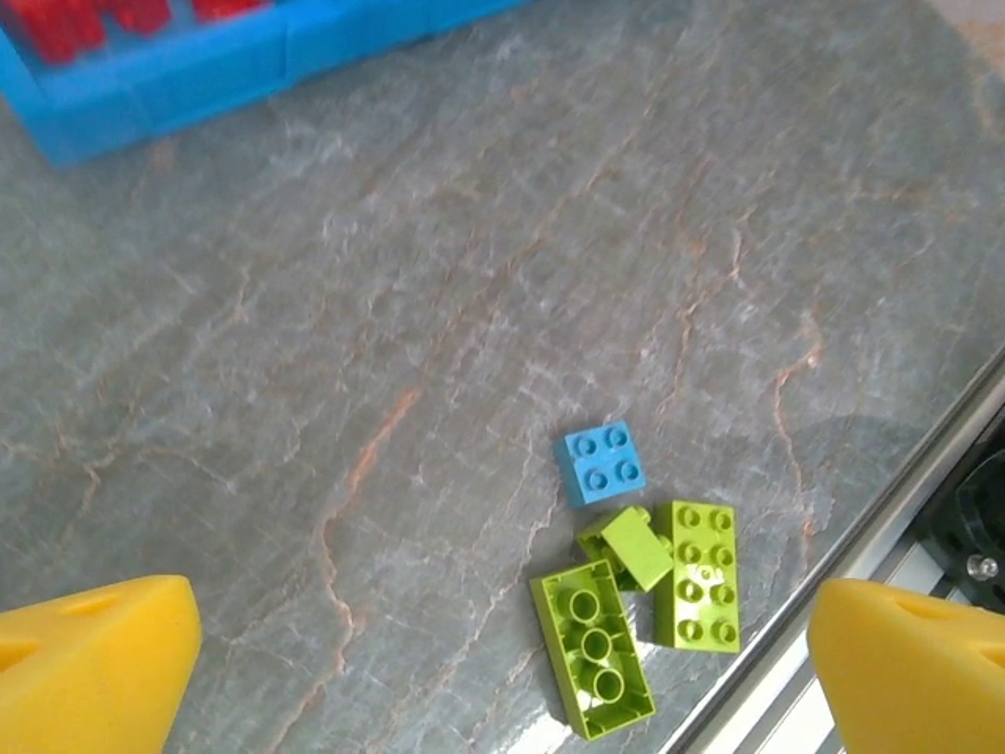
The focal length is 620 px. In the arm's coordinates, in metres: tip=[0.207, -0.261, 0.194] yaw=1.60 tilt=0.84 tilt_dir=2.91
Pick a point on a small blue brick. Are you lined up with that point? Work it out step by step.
Small blue brick: at (603, 464)
Where the gripper would land if lowered straight down: (388, 605)
Gap right in the image ≈ 0.092 m
Gap up in the image ≈ 0.060 m
Image right, in the arm's axes = (cos(yaw), sin(yaw)) = (cos(1.60), sin(1.60)) = (-0.029, 1.000)
Image up, in the arm's axes = (-sin(yaw), cos(yaw)) = (-1.000, -0.029)
Move = gap right × image right + gap up × image up = 0.092 × (-0.029, 1.000) + 0.060 × (-1.000, -0.029) = (-0.063, 0.090) m
Goal = tip + move = (0.207, -0.261) + (-0.063, 0.090) = (0.144, -0.171) m
Length of the move = √((-0.063)² + 0.090²) = 0.110 m
Lined up (within 0.02 m)? 0.110 ≥ 0.02, so no
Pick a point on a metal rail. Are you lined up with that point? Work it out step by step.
Metal rail: at (880, 534)
Where the gripper would land if lowered straight down: (388, 605)
Gap right in the image ≈ 0.259 m
Gap up in the image ≈ 0.034 m
Image right, in the arm's axes = (cos(yaw), sin(yaw)) = (cos(1.60), sin(1.60)) = (-0.029, 1.000)
Image up, in the arm's axes = (-sin(yaw), cos(yaw)) = (-1.000, -0.029)
Move = gap right × image right + gap up × image up = 0.259 × (-0.029, 1.000) + 0.034 × (-1.000, -0.029) = (-0.042, 0.258) m
Goal = tip + move = (0.207, -0.261) + (-0.042, 0.258) = (0.165, -0.003) m
Length of the move = √((-0.042)² + 0.258²) = 0.261 m
Lined up (within 0.02 m)? 0.261 ≥ 0.02, so no
